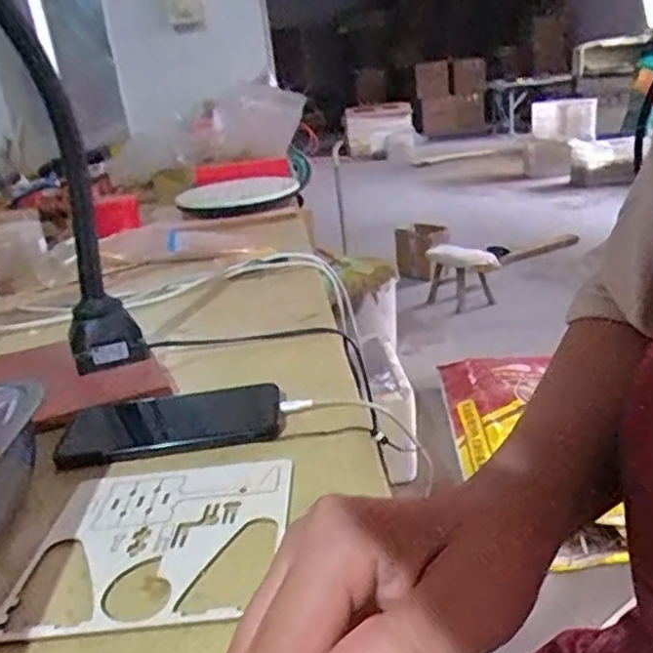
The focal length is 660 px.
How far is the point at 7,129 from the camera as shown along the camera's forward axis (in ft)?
7.457

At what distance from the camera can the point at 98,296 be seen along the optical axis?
619 millimetres

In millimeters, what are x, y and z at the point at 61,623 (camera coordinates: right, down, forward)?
(-131, 147, 321)

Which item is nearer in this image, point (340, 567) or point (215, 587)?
point (340, 567)

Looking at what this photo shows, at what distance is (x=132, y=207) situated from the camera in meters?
1.348

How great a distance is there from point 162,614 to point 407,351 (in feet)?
7.631

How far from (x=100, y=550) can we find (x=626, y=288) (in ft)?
1.052

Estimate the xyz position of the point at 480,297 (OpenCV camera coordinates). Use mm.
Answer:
(690, -128, 2917)

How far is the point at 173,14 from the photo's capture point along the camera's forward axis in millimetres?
2075

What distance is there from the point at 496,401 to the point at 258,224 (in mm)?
949

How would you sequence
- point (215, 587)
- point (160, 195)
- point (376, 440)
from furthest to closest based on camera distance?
1. point (160, 195)
2. point (376, 440)
3. point (215, 587)

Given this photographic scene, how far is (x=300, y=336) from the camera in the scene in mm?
671

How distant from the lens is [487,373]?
1.999m

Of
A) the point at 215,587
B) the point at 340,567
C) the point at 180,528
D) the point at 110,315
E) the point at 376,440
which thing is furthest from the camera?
the point at 110,315

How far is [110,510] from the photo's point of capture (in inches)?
16.08

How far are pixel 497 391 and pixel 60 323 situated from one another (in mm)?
1362

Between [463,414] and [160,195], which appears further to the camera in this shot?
[463,414]

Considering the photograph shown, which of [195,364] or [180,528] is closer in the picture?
[180,528]

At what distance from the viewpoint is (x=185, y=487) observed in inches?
16.65

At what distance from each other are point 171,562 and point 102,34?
1995 mm

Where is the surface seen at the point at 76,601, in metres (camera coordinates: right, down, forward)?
(-0.129, 0.142, 0.334)

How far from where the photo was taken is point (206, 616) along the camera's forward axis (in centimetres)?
31.1
